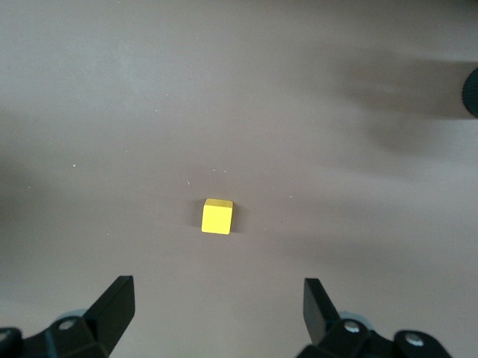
Is the yellow block located at the right of the gripper, in this picture? Return a boolean.
false
What forward distance along the approach axis separates the fingertips from the yellow block in inches? Digits only.
13.1
